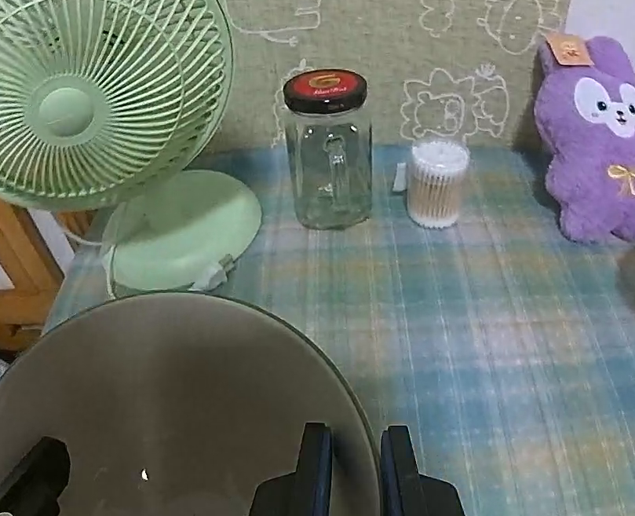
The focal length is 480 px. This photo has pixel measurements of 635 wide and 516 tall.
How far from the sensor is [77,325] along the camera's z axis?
137 millimetres

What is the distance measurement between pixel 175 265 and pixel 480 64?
37.9 cm

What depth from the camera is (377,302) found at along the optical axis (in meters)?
0.405

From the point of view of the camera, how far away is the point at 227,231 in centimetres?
46.1

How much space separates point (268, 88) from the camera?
1.683 ft

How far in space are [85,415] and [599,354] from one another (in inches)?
14.67

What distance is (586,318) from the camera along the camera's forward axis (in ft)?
1.225

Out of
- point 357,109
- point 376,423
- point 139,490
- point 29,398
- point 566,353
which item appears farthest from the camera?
point 357,109

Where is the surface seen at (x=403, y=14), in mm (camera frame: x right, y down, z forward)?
(83, -253, 449)

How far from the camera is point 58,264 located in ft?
2.248

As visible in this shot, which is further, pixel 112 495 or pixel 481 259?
pixel 481 259

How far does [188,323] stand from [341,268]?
0.301m

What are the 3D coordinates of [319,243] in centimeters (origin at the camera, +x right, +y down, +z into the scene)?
(0.1, -1.4, 46.4)

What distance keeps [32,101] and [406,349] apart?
322 millimetres

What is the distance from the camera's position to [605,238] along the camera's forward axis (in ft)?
1.456

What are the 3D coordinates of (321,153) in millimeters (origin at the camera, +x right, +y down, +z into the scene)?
(3, -89, 404)

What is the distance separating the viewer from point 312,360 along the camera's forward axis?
12.2cm

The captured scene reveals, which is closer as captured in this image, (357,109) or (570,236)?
(357,109)

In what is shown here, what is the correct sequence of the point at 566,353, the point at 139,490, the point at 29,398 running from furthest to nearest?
the point at 566,353, the point at 139,490, the point at 29,398

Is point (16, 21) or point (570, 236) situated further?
point (570, 236)

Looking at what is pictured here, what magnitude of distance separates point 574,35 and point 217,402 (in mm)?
503

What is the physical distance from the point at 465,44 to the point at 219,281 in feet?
1.154

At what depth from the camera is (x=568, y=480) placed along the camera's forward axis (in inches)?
10.80
